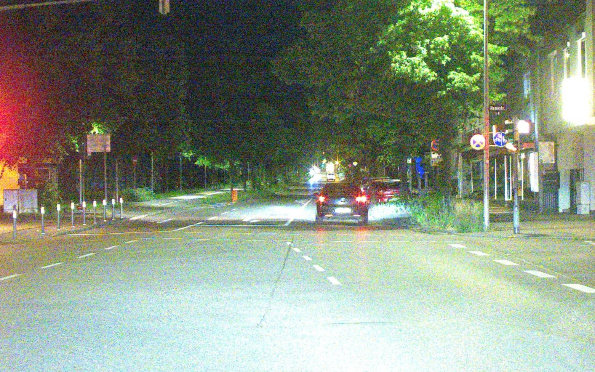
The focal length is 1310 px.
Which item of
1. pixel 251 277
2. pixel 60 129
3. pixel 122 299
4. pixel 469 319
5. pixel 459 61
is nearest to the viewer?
pixel 469 319

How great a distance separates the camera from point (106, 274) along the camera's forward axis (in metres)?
20.3

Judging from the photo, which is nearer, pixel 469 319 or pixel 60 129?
pixel 469 319

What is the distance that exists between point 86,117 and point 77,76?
1.91 m

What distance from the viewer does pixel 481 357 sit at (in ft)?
36.6

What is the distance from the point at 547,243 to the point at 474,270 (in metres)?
8.86

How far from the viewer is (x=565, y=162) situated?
51285 mm

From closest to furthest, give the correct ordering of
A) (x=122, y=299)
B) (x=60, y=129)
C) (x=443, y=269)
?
(x=122, y=299), (x=443, y=269), (x=60, y=129)

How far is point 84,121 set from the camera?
59023 mm

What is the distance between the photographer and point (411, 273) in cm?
2148

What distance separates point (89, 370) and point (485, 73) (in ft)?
104

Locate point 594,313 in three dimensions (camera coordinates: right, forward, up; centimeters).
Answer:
(339, 1492, -144)

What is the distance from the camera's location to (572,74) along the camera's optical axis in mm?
47836

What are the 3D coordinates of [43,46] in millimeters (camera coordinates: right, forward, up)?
(-11186, 57359, 6089)

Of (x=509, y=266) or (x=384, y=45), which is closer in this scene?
(x=509, y=266)

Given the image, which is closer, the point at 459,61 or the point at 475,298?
the point at 475,298

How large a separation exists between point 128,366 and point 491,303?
6.79 m

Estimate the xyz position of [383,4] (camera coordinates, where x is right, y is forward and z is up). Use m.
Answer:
(2.69, 40.95, 5.67)

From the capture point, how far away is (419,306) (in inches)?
621

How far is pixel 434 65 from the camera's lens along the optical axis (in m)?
38.8

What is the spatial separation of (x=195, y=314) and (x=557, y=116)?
38.8 meters

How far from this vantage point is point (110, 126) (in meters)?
61.2

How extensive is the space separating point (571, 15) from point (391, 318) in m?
37.1
